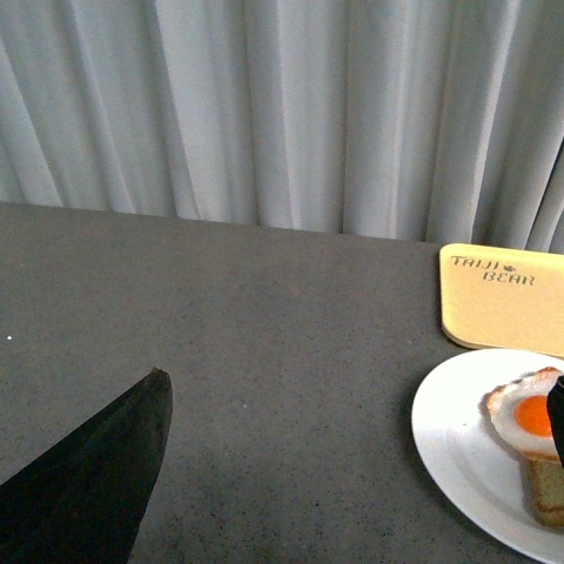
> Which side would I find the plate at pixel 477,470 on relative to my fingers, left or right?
Right.
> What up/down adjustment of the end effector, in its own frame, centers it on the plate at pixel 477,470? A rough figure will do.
0.23 meters down.
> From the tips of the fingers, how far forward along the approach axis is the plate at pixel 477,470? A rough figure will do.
0.17 meters.
